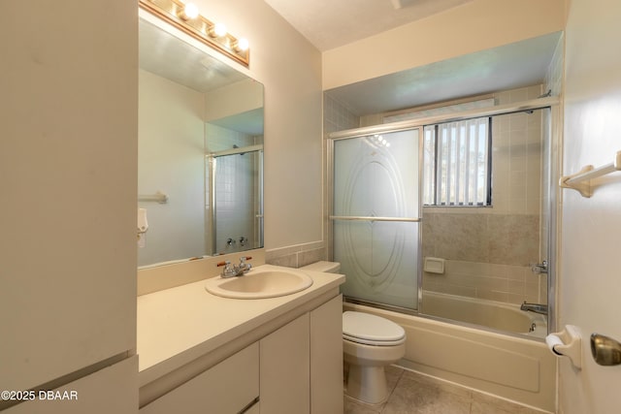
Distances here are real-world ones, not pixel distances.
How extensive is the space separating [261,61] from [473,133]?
198 cm

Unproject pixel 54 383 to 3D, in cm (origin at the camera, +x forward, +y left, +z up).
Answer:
(35, 35, -24)

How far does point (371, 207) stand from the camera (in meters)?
2.22

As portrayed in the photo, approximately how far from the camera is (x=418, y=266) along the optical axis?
2002 mm

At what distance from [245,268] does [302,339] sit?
0.48 metres

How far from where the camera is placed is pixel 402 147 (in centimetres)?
207

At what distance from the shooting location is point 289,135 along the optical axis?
1.87 m

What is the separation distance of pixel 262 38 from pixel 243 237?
1.27 meters

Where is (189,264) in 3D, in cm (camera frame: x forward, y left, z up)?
(122, 57, -27)

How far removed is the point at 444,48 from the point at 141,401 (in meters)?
2.35

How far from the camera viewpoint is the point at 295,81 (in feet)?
6.33

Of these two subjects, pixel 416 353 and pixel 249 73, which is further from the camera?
pixel 416 353

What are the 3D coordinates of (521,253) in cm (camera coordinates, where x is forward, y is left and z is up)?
(221, -182, -40)

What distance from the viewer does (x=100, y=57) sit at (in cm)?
39

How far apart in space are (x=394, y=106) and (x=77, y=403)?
114 inches

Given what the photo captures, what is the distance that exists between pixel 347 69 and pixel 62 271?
7.47 feet

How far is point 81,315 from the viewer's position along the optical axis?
37 centimetres

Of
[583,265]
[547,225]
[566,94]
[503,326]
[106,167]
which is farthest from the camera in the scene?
[503,326]

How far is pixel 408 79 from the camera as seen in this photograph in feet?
6.81

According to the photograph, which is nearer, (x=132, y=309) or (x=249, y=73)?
(x=132, y=309)

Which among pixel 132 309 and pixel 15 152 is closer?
pixel 15 152

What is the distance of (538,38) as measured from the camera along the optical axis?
155 centimetres

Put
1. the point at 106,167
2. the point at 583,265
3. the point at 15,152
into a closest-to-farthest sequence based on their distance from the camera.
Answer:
the point at 15,152, the point at 106,167, the point at 583,265
